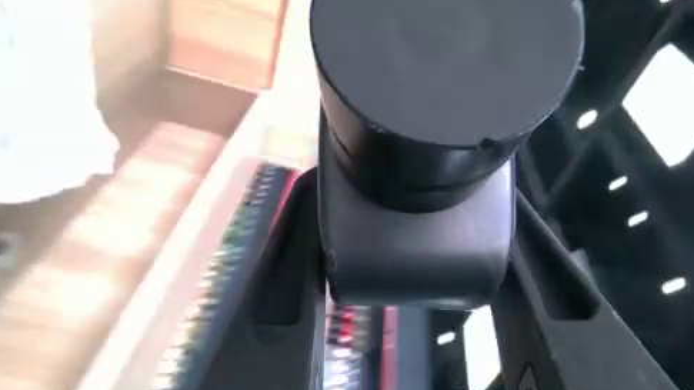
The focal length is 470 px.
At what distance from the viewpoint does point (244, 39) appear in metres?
1.03

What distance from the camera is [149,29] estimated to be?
91.5 cm

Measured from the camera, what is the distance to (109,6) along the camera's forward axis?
755 mm

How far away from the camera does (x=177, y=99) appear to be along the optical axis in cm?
109.5

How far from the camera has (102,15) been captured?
2.438 ft

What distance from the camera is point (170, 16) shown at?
3.250 ft
